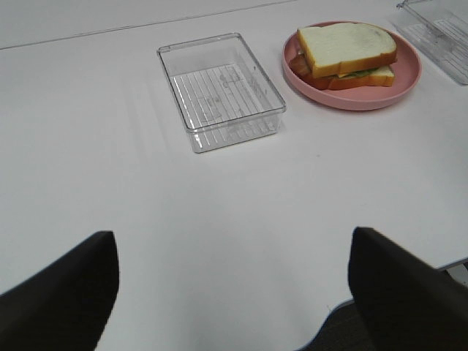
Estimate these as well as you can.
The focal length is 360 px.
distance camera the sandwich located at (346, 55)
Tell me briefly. The sandwich located at (346, 55) sits 52.9 centimeters from the camera.
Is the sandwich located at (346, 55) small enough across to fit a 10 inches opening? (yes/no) Yes
